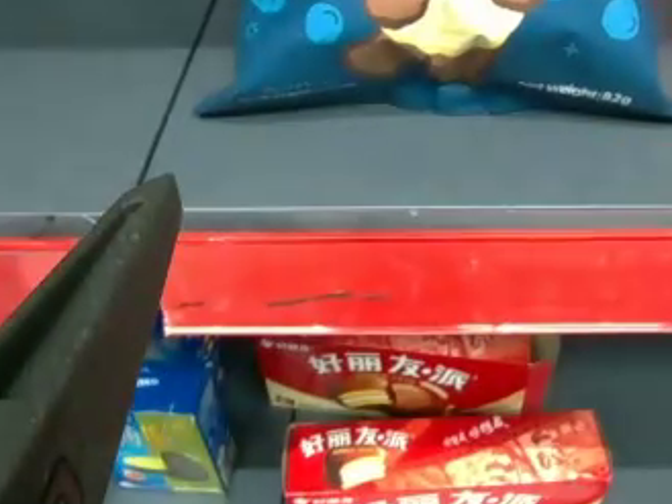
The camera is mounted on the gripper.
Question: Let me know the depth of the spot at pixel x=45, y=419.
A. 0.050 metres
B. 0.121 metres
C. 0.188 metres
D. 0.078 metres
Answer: D.

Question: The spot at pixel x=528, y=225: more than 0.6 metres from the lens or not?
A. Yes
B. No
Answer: B.

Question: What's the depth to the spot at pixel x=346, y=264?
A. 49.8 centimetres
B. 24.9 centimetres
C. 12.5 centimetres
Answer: B.

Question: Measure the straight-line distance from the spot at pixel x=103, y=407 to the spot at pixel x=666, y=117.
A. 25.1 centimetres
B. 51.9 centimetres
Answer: A.

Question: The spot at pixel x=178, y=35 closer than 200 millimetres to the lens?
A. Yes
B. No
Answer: B.

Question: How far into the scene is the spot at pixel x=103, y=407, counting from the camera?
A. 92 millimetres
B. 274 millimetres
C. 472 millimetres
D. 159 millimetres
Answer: A.

